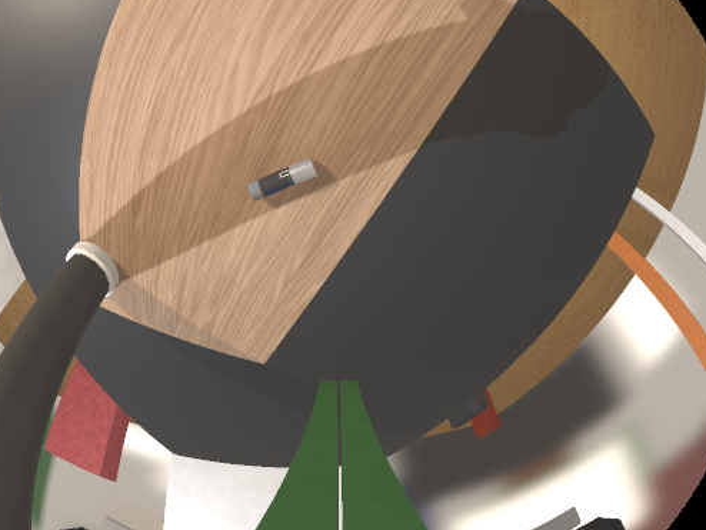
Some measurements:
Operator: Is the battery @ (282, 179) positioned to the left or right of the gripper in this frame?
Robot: Hmm, left.
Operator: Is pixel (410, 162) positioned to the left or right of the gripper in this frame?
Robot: Hmm, right.
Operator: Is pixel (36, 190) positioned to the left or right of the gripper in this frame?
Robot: Hmm, left.
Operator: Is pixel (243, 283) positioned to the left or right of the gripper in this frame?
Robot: Hmm, left.
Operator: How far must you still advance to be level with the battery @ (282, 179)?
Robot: 182 mm from the fingertips.
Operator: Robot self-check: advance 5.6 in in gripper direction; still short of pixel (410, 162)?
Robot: Yep
